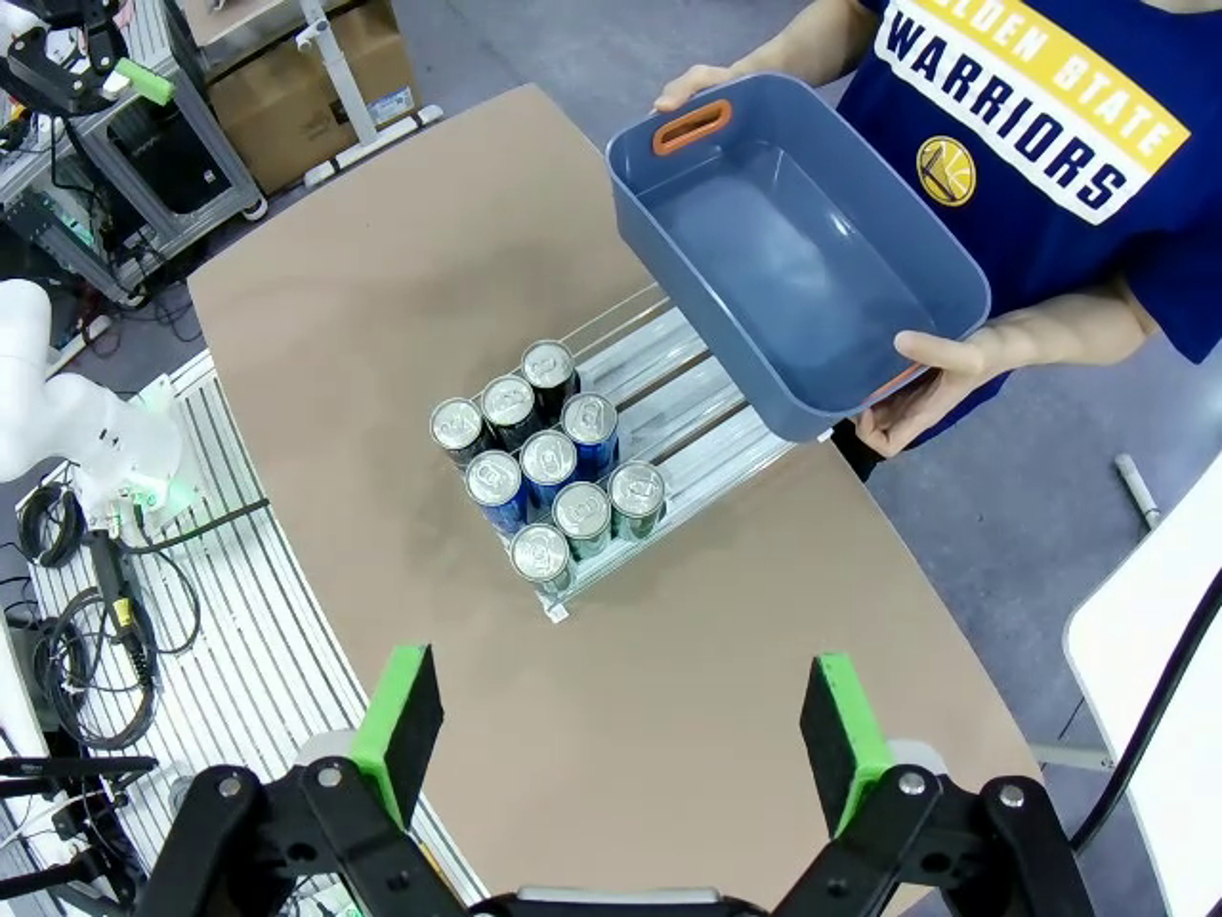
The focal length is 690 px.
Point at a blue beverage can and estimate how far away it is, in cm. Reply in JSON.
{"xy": [548, 453], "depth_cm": 61.9}
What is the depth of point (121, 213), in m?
1.629
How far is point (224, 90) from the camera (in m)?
1.571
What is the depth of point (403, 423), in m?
0.781
